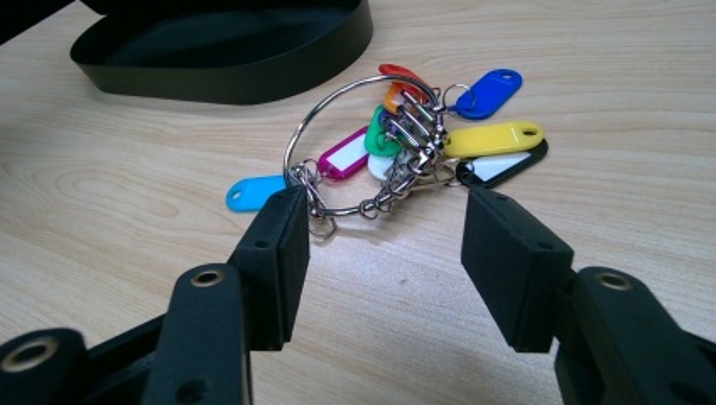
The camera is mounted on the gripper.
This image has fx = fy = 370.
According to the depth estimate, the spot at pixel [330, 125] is 22.4 cm from the camera.
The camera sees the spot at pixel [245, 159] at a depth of 22.1 cm.
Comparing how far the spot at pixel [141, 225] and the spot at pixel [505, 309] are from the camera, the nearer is the spot at pixel [505, 309].
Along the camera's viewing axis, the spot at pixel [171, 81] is 27.2 cm out.
